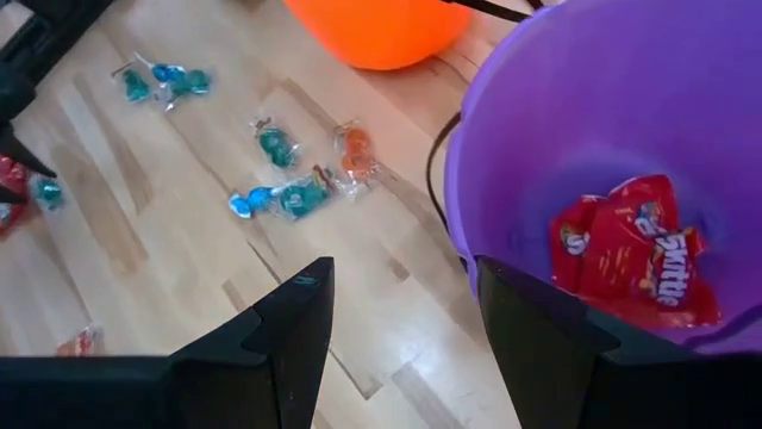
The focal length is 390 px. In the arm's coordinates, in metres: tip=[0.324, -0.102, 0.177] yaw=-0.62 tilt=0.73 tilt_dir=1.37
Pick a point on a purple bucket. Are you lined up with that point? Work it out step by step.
Purple bucket: at (614, 94)
Where the gripper would land, going straight down: (482, 309)
Gap right in the picture ≈ 0.090 m
Gap up in the picture ≈ 0.116 m
Picture right, in the arm's axes = (cos(yaw), sin(yaw)) = (cos(-0.62), sin(-0.62)) = (0.814, -0.581)
Picture up, in the arm's axes = (-sin(yaw), cos(yaw)) = (0.581, 0.814)
Move = gap right × picture right + gap up × picture up = 0.090 × (0.814, -0.581) + 0.116 × (0.581, 0.814) = (0.141, 0.042) m
New position = tip + move = (0.324, -0.102) + (0.141, 0.042) = (0.465, -0.060) m
Distance to move = √(0.141² + 0.042²) = 0.147 m
Lined up (within 0.02 m)? 0.147 ≥ 0.02, so no
